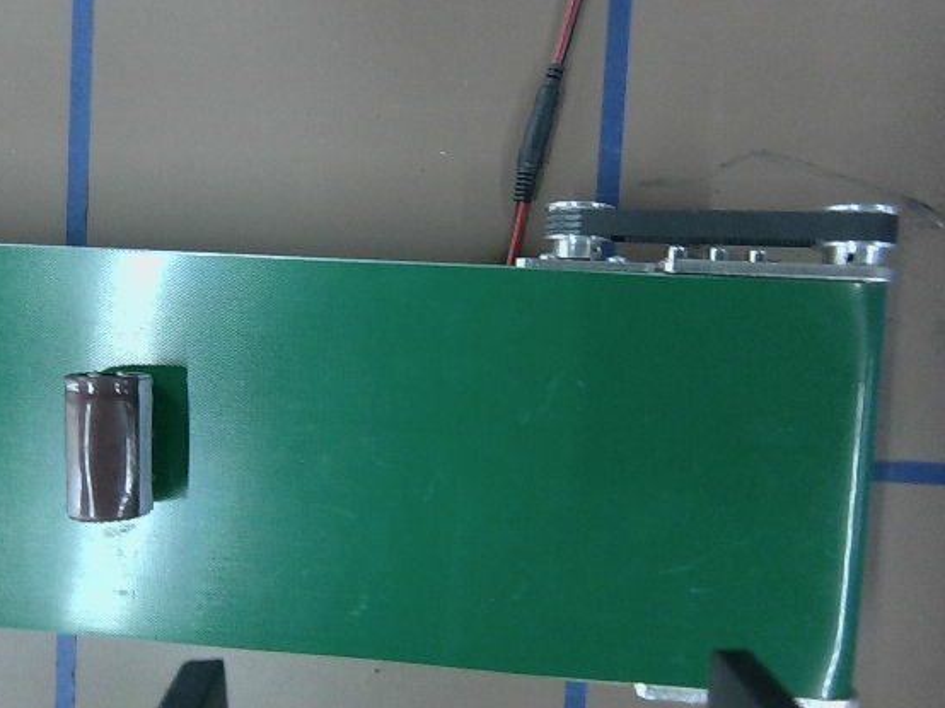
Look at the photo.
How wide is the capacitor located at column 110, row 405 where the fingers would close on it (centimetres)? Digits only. 3.0
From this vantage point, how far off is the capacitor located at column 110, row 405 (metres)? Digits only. 0.284
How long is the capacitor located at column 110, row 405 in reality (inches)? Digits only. 2.1
